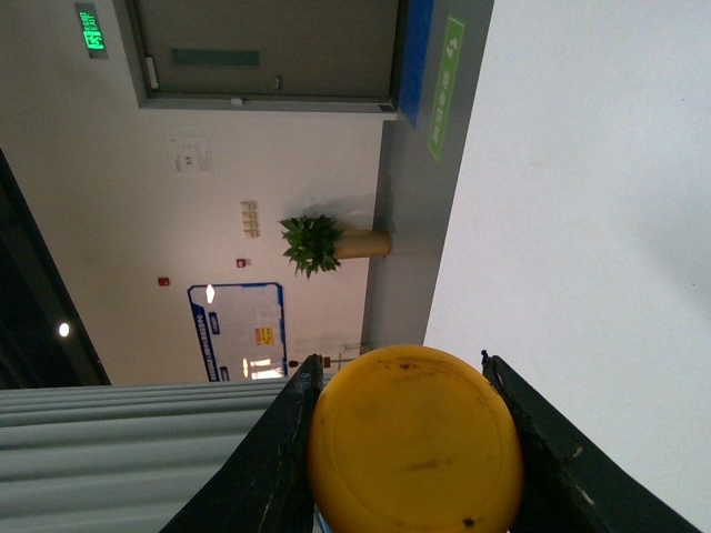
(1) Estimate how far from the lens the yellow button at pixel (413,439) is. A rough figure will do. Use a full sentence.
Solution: The distance between the lens and the yellow button at pixel (413,439) is 3 in.
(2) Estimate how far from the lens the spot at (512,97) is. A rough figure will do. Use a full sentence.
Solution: The distance between the lens and the spot at (512,97) is 13 in.
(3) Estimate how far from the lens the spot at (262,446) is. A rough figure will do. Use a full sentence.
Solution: The distance between the lens and the spot at (262,446) is 3 in.
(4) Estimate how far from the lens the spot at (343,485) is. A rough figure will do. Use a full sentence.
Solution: The distance between the lens and the spot at (343,485) is 3 in.
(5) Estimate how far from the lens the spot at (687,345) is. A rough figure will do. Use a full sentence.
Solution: The distance between the lens and the spot at (687,345) is 8 in.
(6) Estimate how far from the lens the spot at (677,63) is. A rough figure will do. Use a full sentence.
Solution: The distance between the lens and the spot at (677,63) is 8 in.
